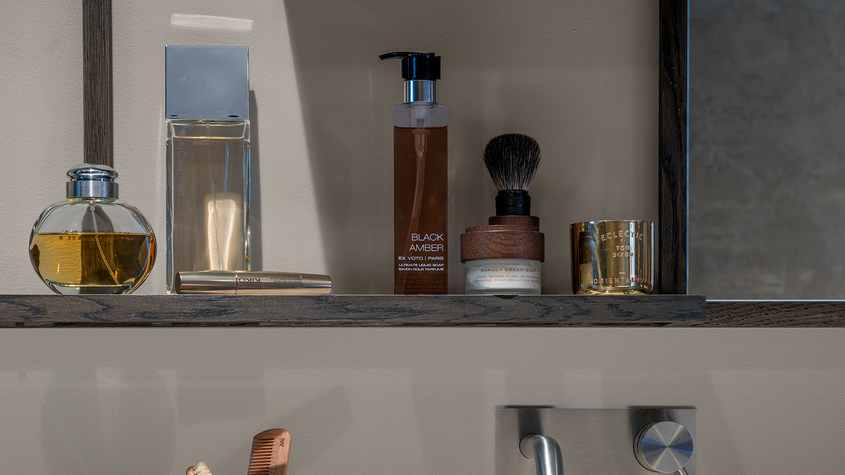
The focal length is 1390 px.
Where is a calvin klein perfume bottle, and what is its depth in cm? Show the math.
Position in the image: (208, 157)
Opposite edges: (206, 268), (208, 46)
Apparent size = √((208 - 206)² + (268 - 46)²) = 222 px
Physical size ≈ 18.3 cm
Depth = focal length × physical size / apparent size = 1390 × 18.3 / 222 = 114.6 cm
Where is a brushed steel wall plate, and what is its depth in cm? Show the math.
Position in the image: (585, 443)
Opposite edges: (495, 443), (696, 443)
Apparent size = 696 - 495 = 201 px
Physical size ≈ 17.5 cm
Depth = focal length × physical size / apparent size = 1390 × 17.5 / 201 = 121.0 cm
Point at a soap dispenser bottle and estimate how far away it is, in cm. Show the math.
Position in the image: (419, 179)
Opposite edges: (419, 52), (419, 293)
Apparent size = 293 - 52 = 241 px
Physical size ≈ 19.6 cm
Depth = focal length × physical size / apparent size = 1390 × 19.6 / 241 = 113.0 cm
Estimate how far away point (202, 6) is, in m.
1.198
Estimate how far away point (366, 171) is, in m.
1.198
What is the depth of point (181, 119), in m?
1.149
